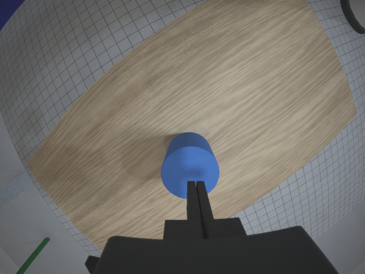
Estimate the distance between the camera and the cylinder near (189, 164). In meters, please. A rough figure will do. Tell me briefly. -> 0.17 meters, roughly.
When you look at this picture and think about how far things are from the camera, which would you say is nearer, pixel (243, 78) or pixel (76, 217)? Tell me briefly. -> Looks like pixel (243, 78).
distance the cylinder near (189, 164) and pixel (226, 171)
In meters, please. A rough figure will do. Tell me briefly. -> Roughly 0.09 meters.
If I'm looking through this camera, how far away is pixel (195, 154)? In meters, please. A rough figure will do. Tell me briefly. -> Somewhere near 0.17 meters.
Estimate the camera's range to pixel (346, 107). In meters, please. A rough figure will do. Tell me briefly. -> Around 0.21 meters.
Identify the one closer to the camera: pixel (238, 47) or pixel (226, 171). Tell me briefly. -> Pixel (238, 47).
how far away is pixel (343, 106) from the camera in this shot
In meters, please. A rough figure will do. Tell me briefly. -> 0.21 meters.
